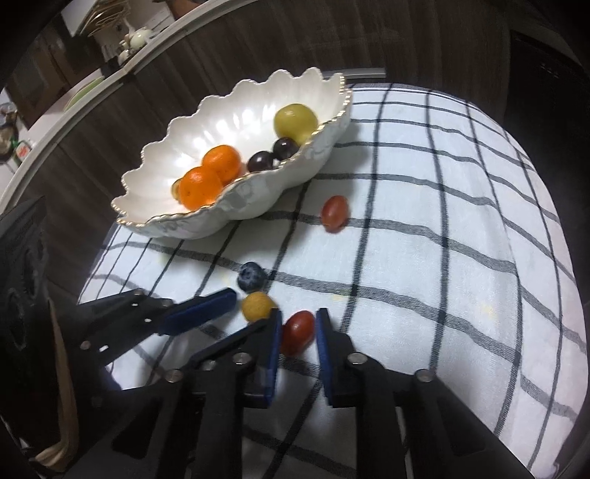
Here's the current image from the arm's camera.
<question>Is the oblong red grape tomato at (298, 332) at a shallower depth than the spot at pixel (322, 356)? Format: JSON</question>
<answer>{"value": false}</answer>
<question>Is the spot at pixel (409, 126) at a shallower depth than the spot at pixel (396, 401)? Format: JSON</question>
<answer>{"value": false}</answer>
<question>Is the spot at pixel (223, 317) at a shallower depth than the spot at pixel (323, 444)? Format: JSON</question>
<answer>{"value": false}</answer>
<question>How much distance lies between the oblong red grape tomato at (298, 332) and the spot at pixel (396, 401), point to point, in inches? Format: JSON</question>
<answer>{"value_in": 2.7}</answer>
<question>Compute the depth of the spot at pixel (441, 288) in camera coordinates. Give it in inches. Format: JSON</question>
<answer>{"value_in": 4.6}</answer>
